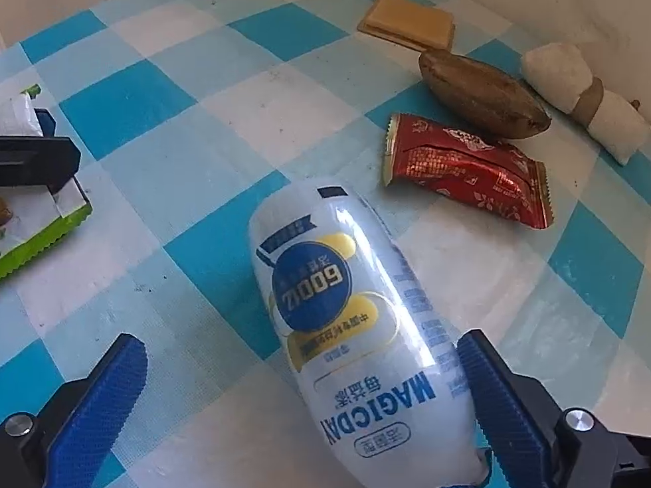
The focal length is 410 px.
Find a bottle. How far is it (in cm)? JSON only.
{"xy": [355, 338], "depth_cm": 9.1}
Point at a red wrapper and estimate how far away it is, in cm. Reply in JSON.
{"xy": [465, 168], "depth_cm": 15.8}
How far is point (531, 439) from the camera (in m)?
0.07
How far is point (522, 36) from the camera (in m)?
0.28
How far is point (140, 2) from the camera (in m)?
0.24
